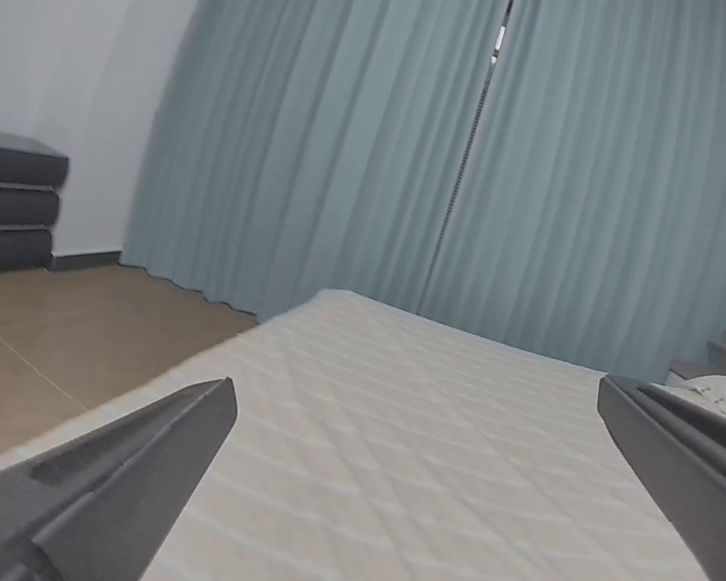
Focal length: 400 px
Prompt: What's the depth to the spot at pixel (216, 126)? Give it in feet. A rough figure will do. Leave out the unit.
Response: 6

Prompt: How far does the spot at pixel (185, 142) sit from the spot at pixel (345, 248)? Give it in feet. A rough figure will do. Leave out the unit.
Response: 3

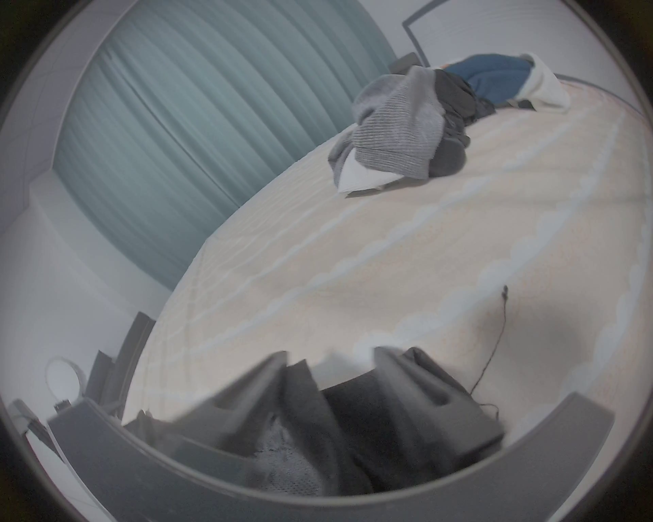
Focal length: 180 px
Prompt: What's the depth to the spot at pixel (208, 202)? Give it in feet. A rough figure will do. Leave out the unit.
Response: 4

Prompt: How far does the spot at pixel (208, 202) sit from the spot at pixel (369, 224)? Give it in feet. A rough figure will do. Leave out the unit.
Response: 5

